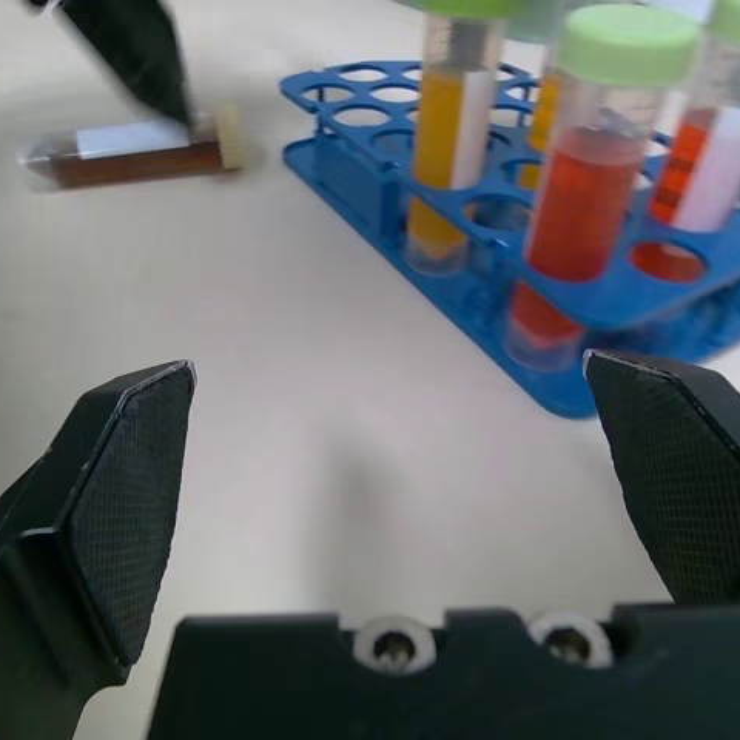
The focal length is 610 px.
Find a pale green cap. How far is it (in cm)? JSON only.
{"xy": [614, 45], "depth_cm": 14.6}
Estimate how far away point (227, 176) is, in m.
0.332
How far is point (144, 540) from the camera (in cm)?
7.7
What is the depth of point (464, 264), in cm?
26.1
